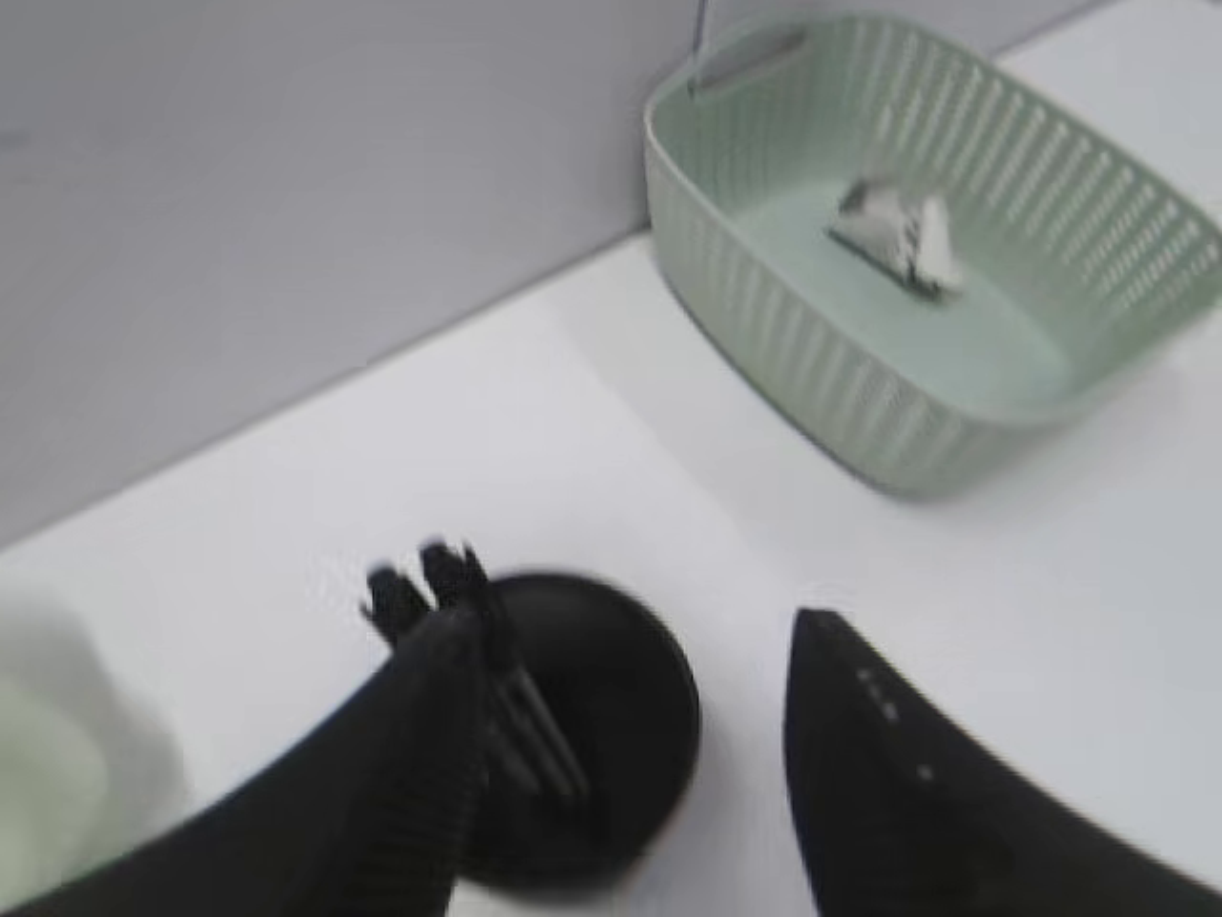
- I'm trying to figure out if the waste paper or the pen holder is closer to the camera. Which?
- the pen holder
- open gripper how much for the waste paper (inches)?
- 1.6 in
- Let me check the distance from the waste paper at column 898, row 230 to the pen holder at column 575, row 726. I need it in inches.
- 11.5 in
